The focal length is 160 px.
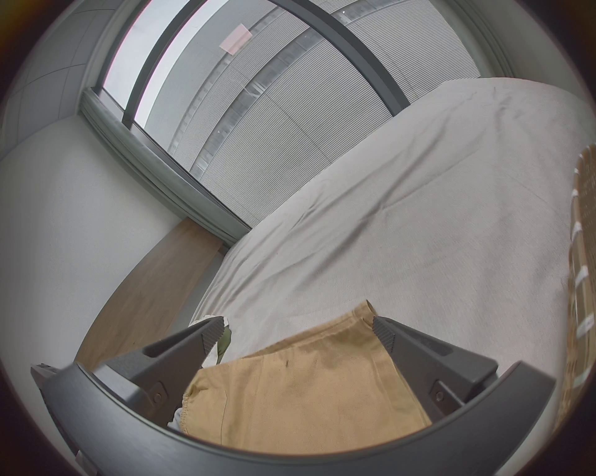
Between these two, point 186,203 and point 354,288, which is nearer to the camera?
point 354,288

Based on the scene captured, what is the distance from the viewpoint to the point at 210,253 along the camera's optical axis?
1181mm

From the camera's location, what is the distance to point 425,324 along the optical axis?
118mm

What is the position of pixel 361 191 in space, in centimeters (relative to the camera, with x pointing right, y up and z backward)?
(15.9, 11.6, -37.2)

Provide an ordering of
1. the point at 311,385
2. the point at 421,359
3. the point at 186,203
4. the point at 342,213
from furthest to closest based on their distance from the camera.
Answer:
the point at 186,203, the point at 342,213, the point at 311,385, the point at 421,359

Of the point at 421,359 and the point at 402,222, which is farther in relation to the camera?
the point at 402,222

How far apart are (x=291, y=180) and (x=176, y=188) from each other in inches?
34.14

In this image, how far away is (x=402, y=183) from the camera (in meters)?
0.274

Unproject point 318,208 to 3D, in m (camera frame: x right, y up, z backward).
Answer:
(0.066, 0.096, -0.507)

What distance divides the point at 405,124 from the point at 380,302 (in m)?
0.644

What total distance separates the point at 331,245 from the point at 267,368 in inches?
9.78

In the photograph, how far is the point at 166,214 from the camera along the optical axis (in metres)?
1.120

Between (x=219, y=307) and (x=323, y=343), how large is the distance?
53.0 cm

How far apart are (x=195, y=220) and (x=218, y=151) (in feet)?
1.875

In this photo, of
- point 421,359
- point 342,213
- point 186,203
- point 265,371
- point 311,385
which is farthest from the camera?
point 186,203

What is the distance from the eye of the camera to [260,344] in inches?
10.92

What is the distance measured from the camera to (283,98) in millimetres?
767

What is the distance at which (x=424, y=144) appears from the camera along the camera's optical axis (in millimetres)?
289

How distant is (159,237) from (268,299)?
1.177 m

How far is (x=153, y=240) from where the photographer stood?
0.944m

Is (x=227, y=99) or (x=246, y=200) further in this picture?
(x=246, y=200)

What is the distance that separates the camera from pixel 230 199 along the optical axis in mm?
1190

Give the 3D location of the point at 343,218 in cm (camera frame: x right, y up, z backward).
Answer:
(10.4, 4.6, -35.5)
